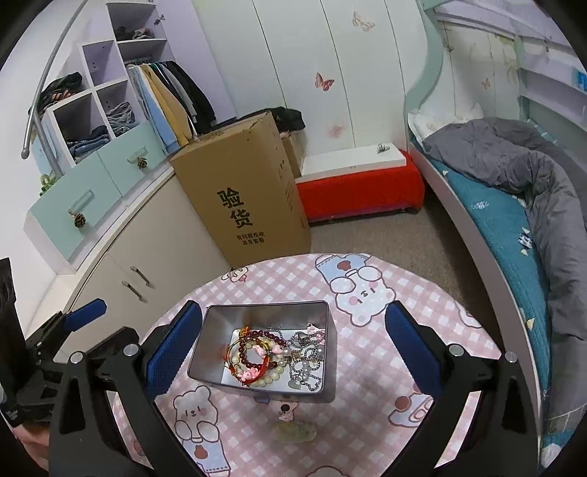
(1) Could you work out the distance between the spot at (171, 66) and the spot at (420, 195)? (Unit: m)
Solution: approx 1.705 metres
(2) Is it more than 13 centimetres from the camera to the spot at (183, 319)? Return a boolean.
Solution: False
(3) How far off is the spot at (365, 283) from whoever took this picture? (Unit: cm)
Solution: Approximately 28.5 centimetres.
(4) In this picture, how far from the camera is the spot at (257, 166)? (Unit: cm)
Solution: Depth: 86.1 centimetres.
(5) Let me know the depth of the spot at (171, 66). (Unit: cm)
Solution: 88.5 centimetres.
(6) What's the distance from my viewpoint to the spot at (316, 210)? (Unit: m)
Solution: Somewhere near 1.380 metres.
